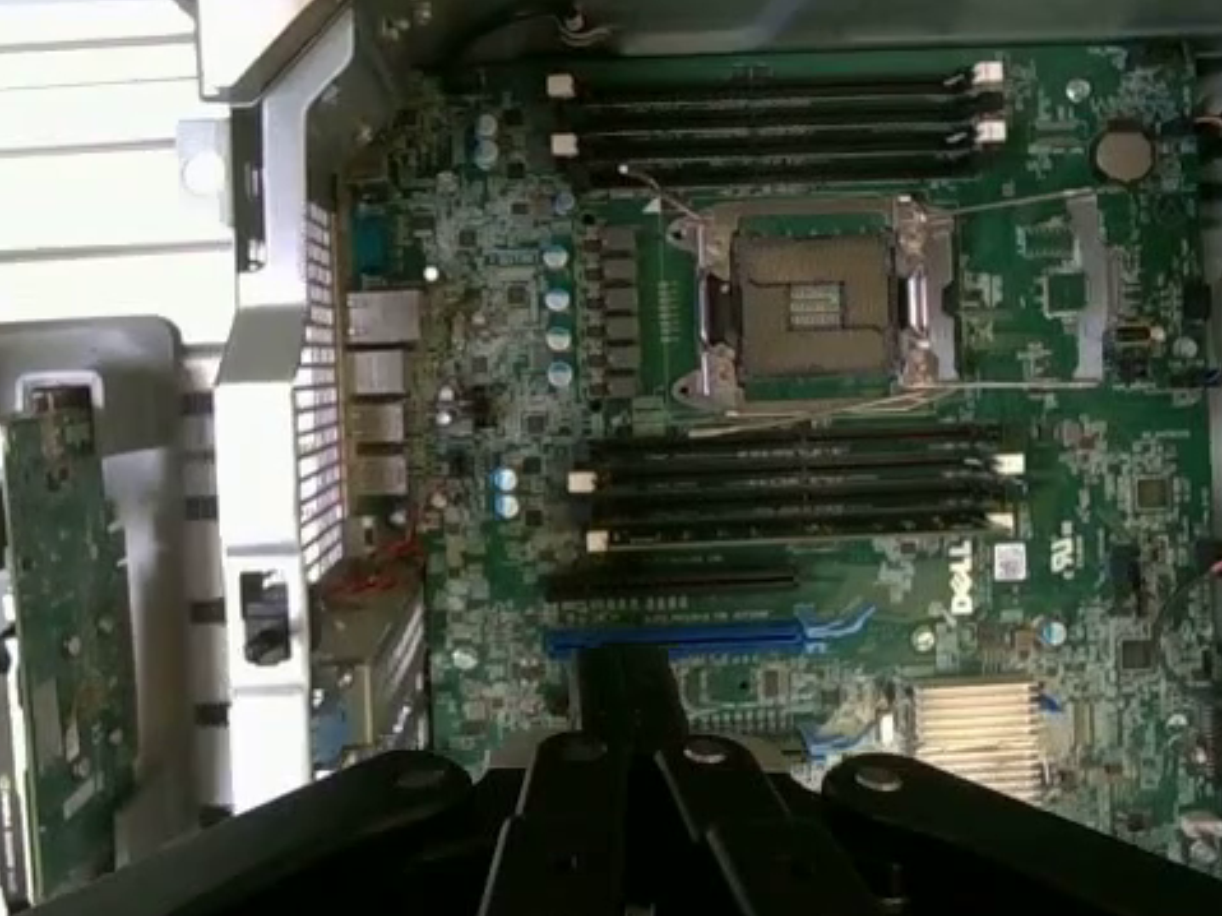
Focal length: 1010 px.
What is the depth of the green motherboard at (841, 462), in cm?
36.1
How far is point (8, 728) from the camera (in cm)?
29.8
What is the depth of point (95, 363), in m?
0.369
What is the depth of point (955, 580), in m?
0.356
